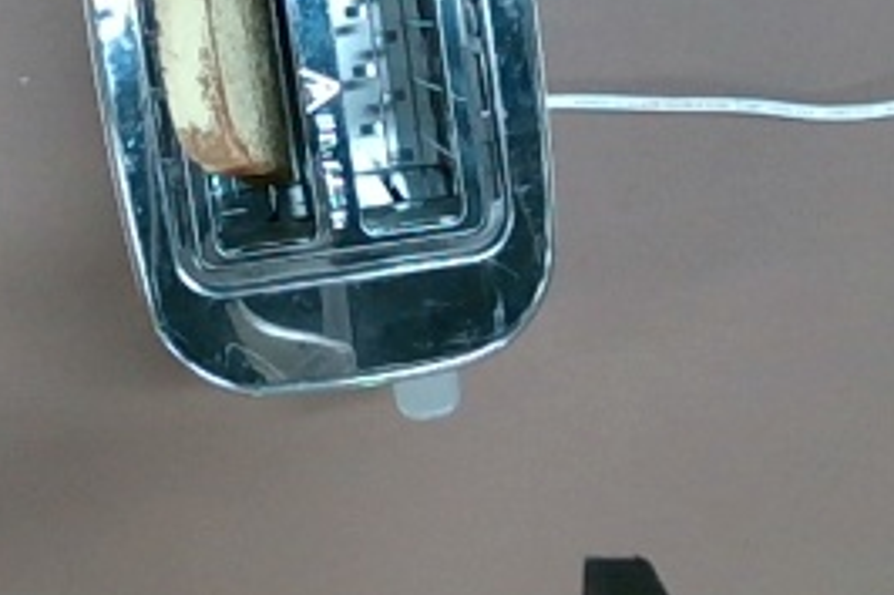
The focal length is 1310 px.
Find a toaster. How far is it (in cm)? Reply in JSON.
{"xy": [314, 42], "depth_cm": 44.9}
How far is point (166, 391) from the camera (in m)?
0.646
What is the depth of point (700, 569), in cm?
65.3
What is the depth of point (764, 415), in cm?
64.6
